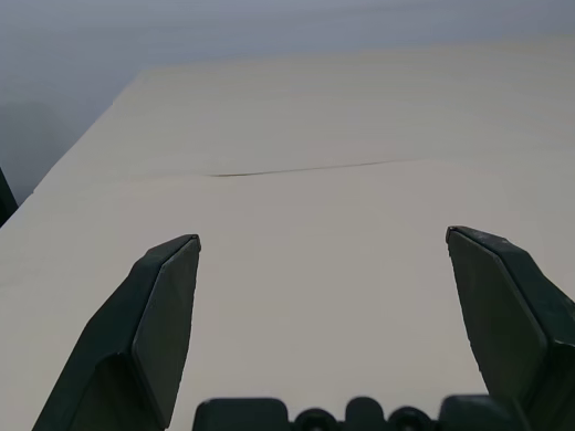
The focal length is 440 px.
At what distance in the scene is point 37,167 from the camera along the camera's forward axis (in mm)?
1072

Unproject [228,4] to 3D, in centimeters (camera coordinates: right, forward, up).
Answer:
(-11.5, 85.8, 40.8)

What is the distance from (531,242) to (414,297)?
0.386ft

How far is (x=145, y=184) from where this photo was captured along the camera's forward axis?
0.440 meters

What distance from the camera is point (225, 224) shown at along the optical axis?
0.366m

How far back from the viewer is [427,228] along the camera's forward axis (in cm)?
35.0

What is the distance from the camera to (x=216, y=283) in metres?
0.298

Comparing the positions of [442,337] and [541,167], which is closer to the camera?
[442,337]

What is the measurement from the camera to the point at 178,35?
895 mm

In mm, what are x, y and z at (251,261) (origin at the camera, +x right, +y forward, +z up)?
(-26, 320, -34)

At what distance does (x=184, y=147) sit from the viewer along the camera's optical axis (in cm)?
51.9

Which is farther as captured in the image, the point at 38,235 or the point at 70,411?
the point at 38,235

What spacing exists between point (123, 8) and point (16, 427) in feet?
2.843

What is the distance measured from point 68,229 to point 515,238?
36.4 centimetres

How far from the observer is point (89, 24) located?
0.898 metres

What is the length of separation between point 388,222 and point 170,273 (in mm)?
280

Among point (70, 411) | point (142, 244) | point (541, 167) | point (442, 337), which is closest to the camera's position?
point (70, 411)

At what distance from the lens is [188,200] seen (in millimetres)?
405

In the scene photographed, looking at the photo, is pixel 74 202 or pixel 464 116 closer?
pixel 74 202

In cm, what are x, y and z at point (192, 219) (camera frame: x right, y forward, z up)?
(-8.1, 37.7, -0.4)

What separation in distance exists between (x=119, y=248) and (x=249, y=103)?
0.371 meters

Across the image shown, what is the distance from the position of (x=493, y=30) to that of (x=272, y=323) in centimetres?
83.5

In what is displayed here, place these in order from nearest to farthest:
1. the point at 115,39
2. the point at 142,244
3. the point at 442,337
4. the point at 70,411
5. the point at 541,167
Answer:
the point at 70,411, the point at 442,337, the point at 142,244, the point at 541,167, the point at 115,39
